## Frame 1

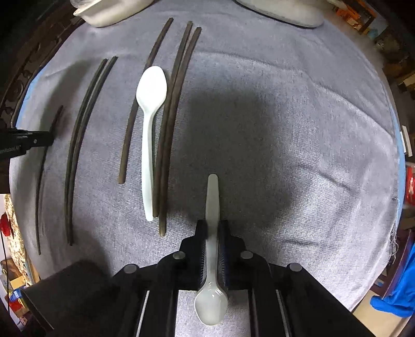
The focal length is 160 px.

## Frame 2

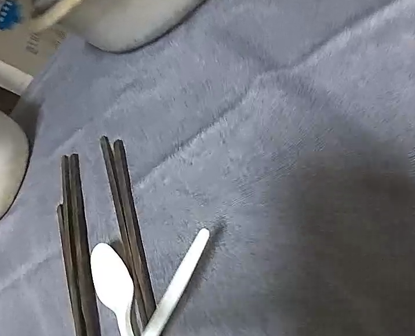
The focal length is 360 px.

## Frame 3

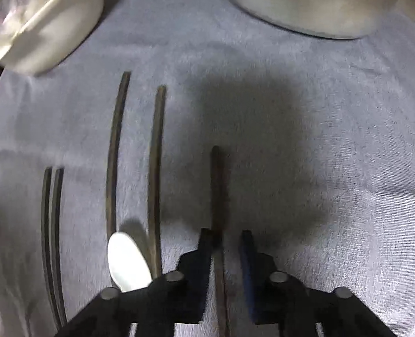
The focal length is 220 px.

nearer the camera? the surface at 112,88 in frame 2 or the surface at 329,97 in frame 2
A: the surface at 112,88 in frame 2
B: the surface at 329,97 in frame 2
B

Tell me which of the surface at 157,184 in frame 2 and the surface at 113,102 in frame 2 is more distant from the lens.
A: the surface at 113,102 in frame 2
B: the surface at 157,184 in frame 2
A

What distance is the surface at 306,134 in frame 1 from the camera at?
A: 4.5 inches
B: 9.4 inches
A

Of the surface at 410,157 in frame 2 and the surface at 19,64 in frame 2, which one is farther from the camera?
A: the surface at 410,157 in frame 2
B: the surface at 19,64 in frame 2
B

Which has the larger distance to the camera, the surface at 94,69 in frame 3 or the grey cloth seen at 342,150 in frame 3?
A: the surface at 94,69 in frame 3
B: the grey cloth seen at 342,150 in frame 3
A

